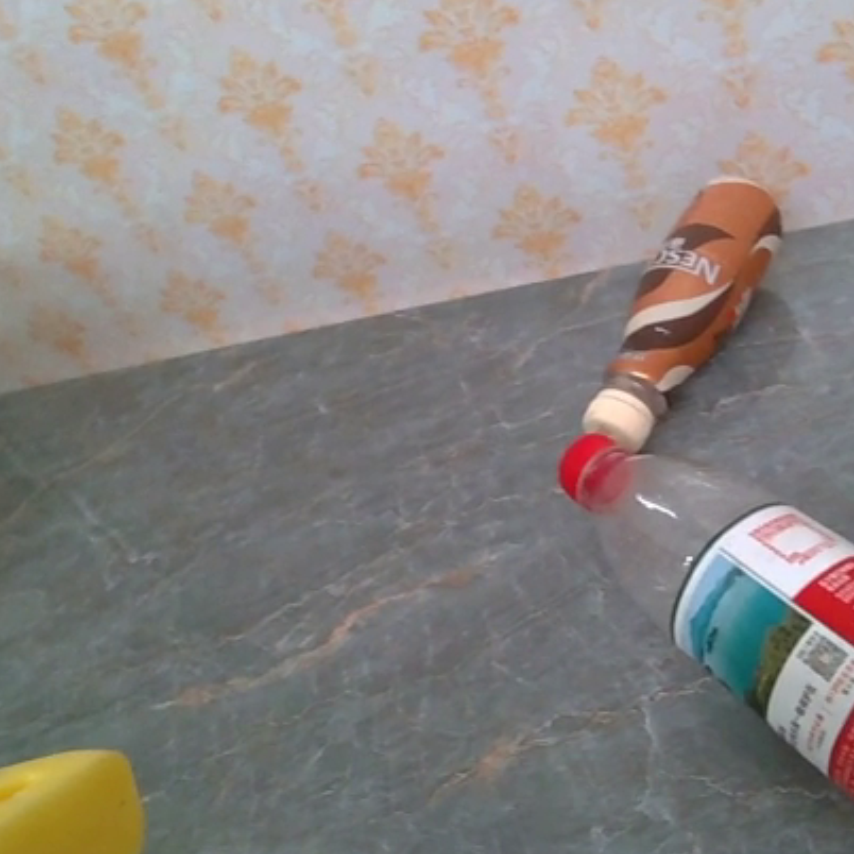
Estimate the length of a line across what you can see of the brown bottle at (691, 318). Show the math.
True size ≈ 5.1 cm
Opposite edges: (638, 288), (724, 338)
Size in the image = sqrt((724 - 638)^2 + (338 - 288)^2) = 99 px
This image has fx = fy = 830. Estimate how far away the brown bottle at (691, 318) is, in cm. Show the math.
Distance from the camera = focal length * true size / size in the image = 830 * 5.1 / 99 = 42.8 cm
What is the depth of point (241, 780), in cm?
35.1
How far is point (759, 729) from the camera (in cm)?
29.5
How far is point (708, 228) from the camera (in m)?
0.427
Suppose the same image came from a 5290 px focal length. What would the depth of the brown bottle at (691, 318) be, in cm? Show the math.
Distance from the camera = focal length * true size / size in the image = 5290 * 5.1 / 99 = 272.5 cm
